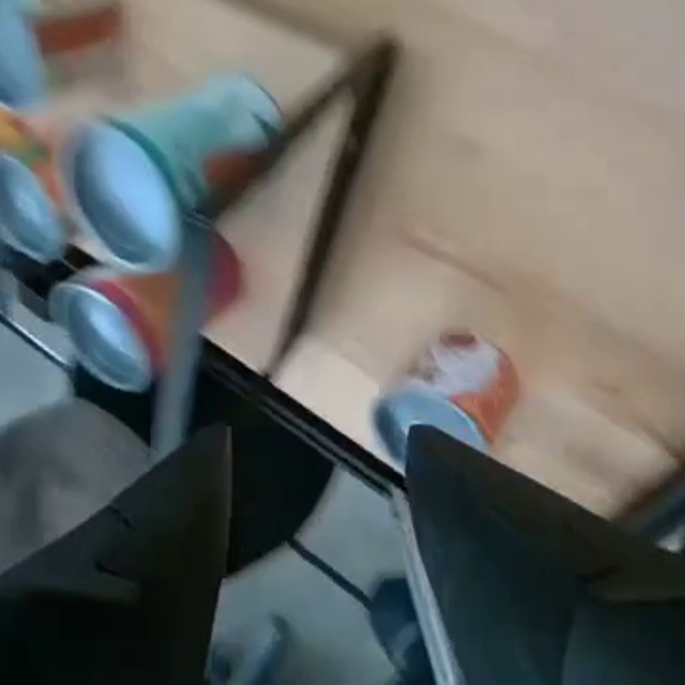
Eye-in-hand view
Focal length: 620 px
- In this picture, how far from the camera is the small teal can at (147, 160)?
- 247 mm.
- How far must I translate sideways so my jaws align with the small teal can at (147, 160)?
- Left 60 mm.
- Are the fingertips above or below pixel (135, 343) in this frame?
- Below.
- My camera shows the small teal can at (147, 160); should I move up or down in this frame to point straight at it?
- Up.
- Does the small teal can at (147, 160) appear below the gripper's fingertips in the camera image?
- No.
